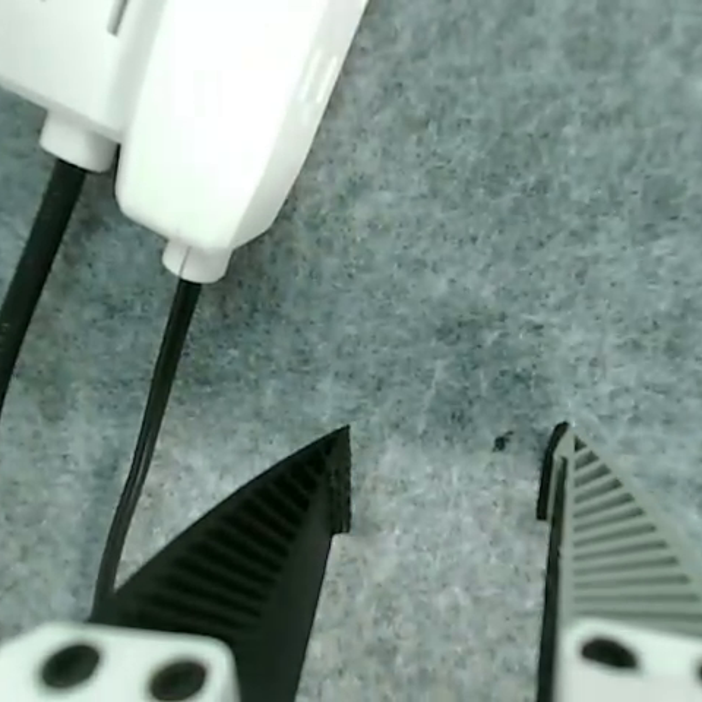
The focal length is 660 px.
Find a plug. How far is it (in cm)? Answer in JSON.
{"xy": [240, 76], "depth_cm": 8.7}
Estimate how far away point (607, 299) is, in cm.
11.7
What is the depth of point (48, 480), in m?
0.135
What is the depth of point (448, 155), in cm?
11.3
